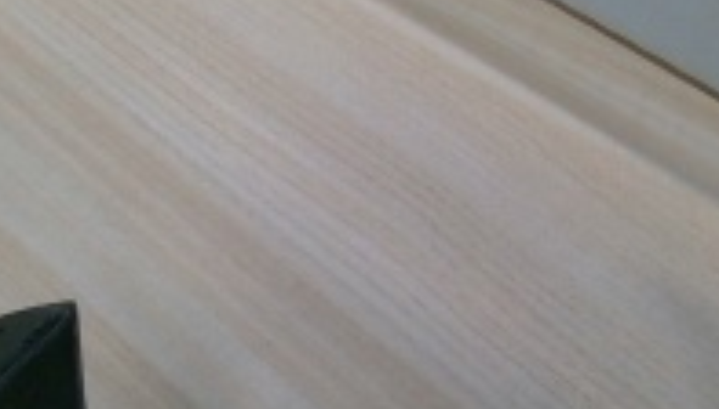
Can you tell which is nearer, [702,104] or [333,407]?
[333,407]

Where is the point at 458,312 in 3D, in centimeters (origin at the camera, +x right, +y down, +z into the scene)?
(1.6, 1.8, 13.2)

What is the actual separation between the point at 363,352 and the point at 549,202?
43 millimetres

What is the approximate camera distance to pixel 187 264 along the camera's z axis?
13.8cm

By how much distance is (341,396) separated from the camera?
12.5cm

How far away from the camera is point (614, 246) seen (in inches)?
5.40

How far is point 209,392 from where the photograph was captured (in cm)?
12.6

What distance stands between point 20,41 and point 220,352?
3.20 inches

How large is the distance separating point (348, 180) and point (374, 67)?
2.6cm

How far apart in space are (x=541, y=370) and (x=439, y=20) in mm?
75

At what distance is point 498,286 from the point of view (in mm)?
134

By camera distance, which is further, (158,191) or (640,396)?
(158,191)

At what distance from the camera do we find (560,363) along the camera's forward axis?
0.416ft

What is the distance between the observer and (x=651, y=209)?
0.462 ft

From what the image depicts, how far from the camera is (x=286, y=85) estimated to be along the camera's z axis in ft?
0.513

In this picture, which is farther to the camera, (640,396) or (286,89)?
(286,89)

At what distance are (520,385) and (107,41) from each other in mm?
105

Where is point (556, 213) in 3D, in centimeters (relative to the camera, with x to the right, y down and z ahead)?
(3.5, 0.2, 14.1)

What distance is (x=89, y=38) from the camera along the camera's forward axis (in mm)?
164

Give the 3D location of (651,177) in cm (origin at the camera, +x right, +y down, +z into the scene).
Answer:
(5.2, -0.5, 14.4)

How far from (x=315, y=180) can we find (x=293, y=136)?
0.011 m
